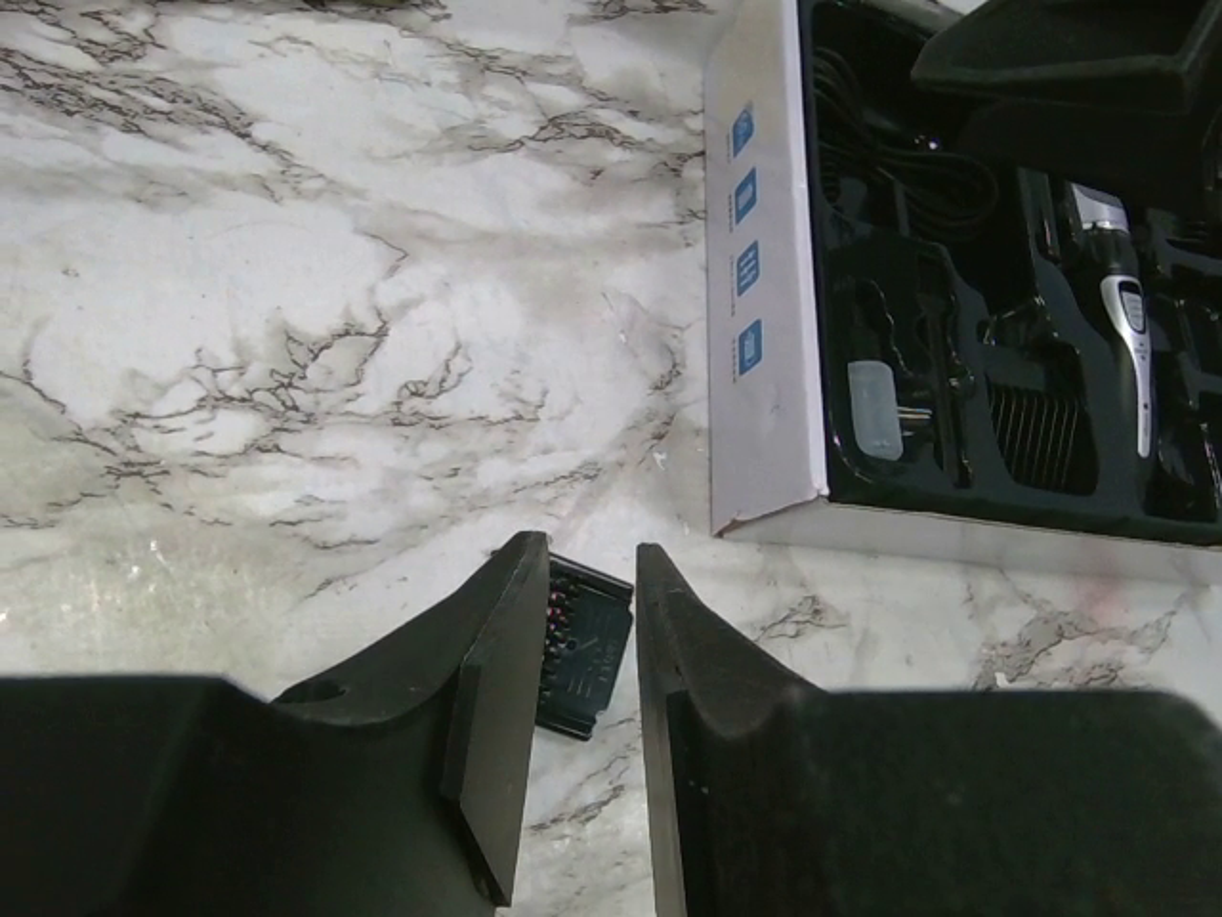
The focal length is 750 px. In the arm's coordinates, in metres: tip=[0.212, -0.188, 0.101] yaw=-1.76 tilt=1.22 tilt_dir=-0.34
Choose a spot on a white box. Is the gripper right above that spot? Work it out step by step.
White box: at (774, 495)
Going straight down, the gripper lands at: (485, 613)
Offset right in the image ≈ 0.075 m
Offset up in the image ≈ 0.033 m
Image right, in the arm's axes = (cos(yaw), sin(yaw)) = (cos(-1.76), sin(-1.76)) = (-0.188, -0.982)
Image up, in the arm's axes = (-sin(yaw), cos(yaw)) = (0.982, -0.188)
Move = offset right × image right + offset up × image up = 0.075 × (-0.188, -0.982) + 0.033 × (0.982, -0.188) = (0.018, -0.080) m
Target = tip + move = (0.212, -0.188) + (0.018, -0.080) = (0.230, -0.268) m
Distance to move = √(0.018² + (-0.080)²) = 0.082 m
Lined up (within 0.02 m)? 0.082 ≥ 0.02, so no
